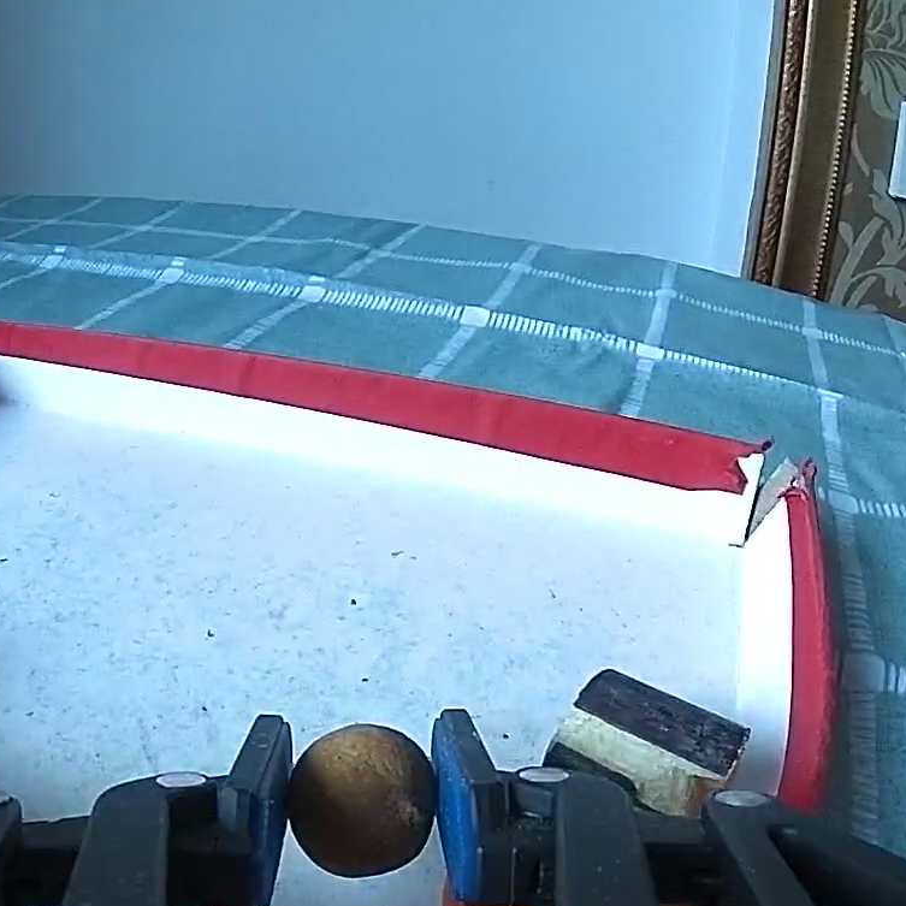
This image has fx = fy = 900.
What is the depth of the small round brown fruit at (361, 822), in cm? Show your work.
True span ~ 2.1 cm
Endpoints: (361, 724), (361, 876)
Span in pixels = 876 - 724 = 152 px
Depth = focal length * true span / span in pixels = 900 * 2.1 / 152 = 12.4 cm
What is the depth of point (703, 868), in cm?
8.3
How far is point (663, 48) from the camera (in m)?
0.698
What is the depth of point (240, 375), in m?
0.310
